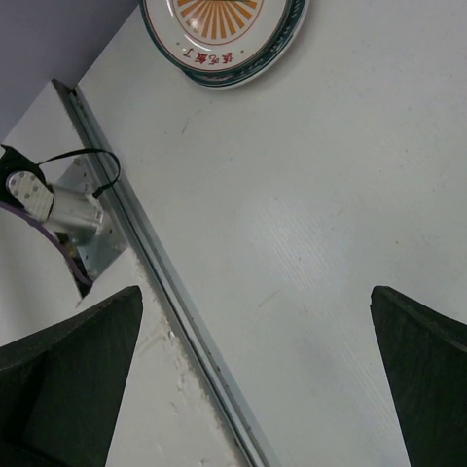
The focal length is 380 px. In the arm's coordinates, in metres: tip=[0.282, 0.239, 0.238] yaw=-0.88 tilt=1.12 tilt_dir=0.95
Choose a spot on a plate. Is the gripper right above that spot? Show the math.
Plate: pixel (210, 38)
Going straight down, the gripper lands at: (381, 307)
Error right in the image ≈ -0.174 m
Error up in the image ≈ 0.333 m
Image right, in the arm's axes = (cos(yaw), sin(yaw)) = (cos(-0.88), sin(-0.88)) = (0.637, -0.771)
Image up, in the arm's axes = (-sin(yaw), cos(yaw)) = (0.771, 0.637)
Move = error right × image right + error up × image up = -0.174 × (0.637, -0.771) + 0.333 × (0.771, 0.637) = (0.146, 0.346) m
Goal = tip + move = (0.282, 0.239) + (0.146, 0.346) = (0.428, 0.585) m
Distance to move = √(0.146² + 0.346²) = 0.376 m
Lined up (within 0.02 m)? 0.376 ≥ 0.02, so no
